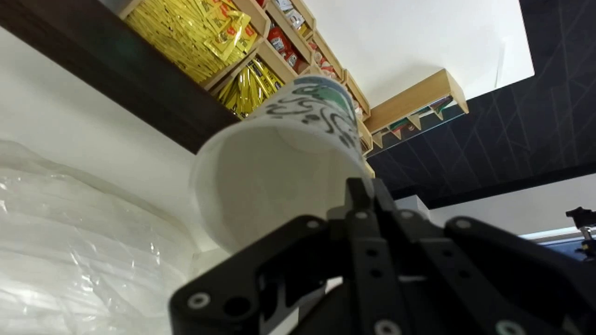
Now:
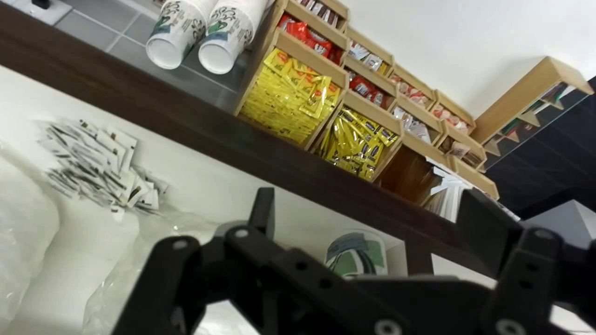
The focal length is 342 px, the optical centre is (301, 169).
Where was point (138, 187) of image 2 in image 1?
out of view
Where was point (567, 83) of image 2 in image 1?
[452, 98]
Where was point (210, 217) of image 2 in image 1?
[45, 155]
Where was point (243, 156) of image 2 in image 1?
[117, 78]
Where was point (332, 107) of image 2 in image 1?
[244, 53]
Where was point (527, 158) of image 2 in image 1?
[393, 153]
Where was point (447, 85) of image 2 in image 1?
[357, 68]
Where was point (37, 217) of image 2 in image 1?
out of view
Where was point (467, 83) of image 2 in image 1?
[374, 72]
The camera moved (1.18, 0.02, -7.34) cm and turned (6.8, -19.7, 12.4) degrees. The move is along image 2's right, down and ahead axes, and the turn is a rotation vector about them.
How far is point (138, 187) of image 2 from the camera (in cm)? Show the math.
Same point in image 1: out of view, so can't triangulate
Estimated depth ≈ 29.2 cm
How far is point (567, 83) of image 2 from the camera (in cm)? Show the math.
Same point in image 1: (452, 98)
Lens distortion: small
With the camera's turn undone = (452, 98) rotated by (-6.8, 19.7, -12.4) degrees = (597, 76)
Parallax in x = 597 - 567 = 30 px
Pixels from centre = 597 - 301 = 296 px
Depth = (focal length * move right - pixels from centre * move ahead) / parallax = (342 * 1.18 - 296 * (-7.34)) / 30 = (403.56 - (-2172.64)) / 30 = 2576.2 / 30 = 85.9 cm
